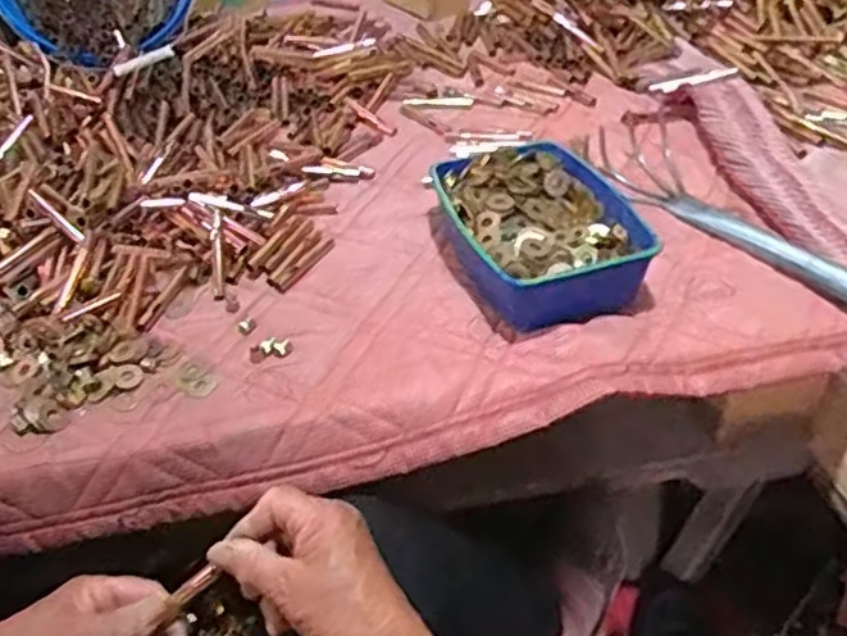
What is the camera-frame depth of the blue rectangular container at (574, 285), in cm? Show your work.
Opposite edges: (461, 271), (653, 231)
Actual size parallel to the image plane ≈ 17.8 cm
Size in pixels = √((653 - 461)² + (271 - 231)²) = 196 px
Focal length ≈ 810 px
Distance = focal length · actual size / size in pixels = 810 · 17.8 / 196 = 73.6 cm
